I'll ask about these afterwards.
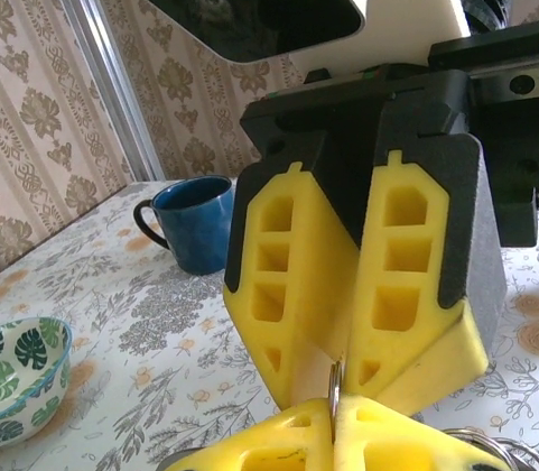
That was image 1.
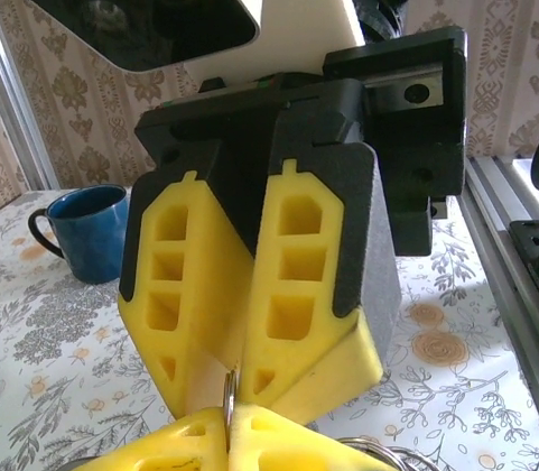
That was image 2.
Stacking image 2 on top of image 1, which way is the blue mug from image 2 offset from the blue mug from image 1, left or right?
left
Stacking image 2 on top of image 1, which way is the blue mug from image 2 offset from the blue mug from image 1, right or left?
left
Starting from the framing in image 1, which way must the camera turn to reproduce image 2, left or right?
right
